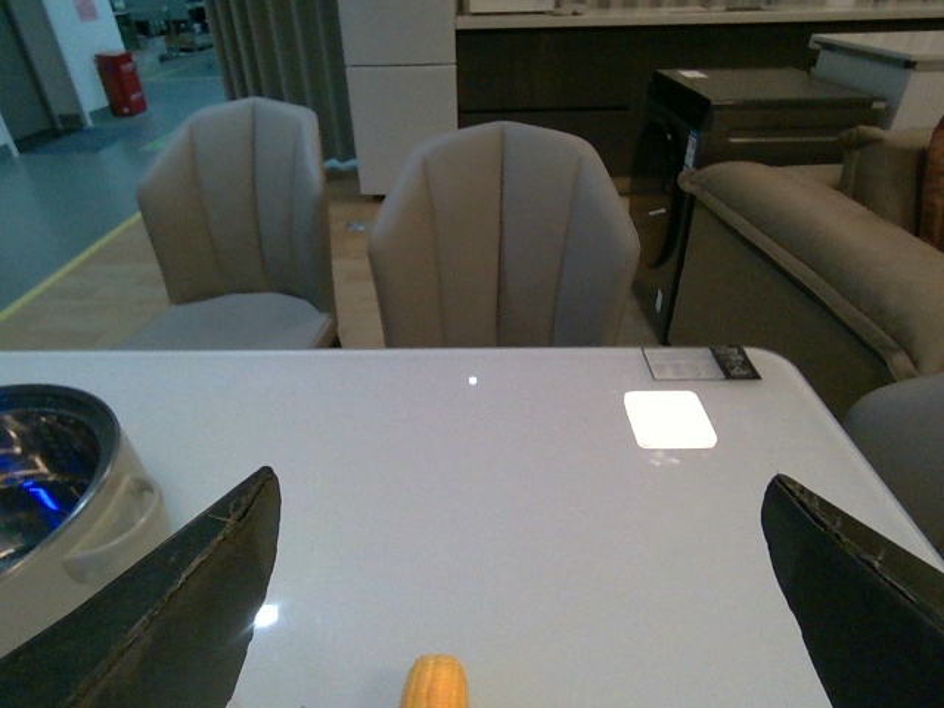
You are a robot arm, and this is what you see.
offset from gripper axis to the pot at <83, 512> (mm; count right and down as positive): -258, 201
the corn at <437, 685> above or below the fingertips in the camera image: below
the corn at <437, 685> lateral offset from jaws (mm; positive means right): -30
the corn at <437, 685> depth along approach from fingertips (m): 0.14
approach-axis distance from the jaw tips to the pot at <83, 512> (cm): 20
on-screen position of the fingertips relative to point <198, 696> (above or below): above
